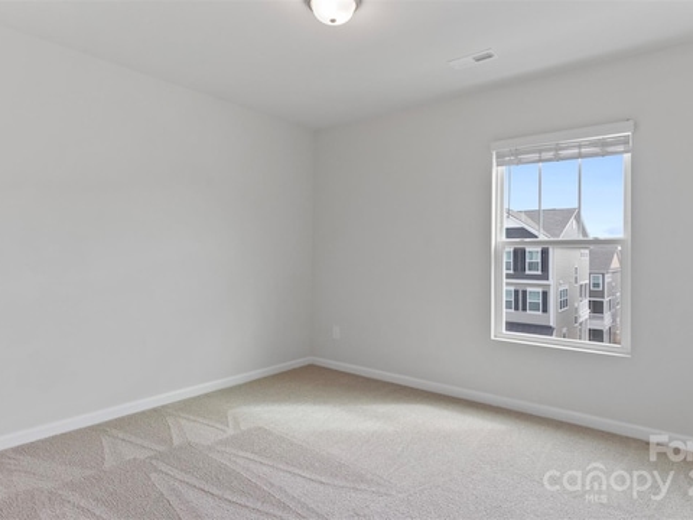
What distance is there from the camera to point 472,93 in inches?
144

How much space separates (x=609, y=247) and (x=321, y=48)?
7.55 ft

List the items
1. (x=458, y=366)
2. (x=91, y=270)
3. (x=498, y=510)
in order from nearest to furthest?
(x=498, y=510)
(x=91, y=270)
(x=458, y=366)

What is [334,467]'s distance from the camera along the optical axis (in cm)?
251

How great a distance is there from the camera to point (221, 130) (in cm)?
388

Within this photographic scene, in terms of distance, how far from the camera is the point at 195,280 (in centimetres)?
370

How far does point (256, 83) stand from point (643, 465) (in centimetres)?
350

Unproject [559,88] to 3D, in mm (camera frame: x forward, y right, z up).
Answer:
(3282, 1488, 1197)

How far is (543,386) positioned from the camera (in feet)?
11.0

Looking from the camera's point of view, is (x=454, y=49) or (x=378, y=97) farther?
(x=378, y=97)

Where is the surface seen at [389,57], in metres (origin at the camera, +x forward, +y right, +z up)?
(3.05, 0.28, 1.33)

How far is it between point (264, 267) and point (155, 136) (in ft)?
4.87

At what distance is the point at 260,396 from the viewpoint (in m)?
3.69

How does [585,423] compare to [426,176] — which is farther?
[426,176]

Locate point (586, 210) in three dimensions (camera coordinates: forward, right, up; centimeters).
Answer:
(323, 165, 34)

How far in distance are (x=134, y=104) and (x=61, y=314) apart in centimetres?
153

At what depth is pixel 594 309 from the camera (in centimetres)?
324

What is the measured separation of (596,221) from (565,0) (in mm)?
1451

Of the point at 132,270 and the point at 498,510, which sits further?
the point at 132,270

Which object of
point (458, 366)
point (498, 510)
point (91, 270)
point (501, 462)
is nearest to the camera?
point (498, 510)

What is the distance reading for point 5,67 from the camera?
2.66 meters

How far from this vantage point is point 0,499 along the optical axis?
2129 mm

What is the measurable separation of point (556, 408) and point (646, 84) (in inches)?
86.5
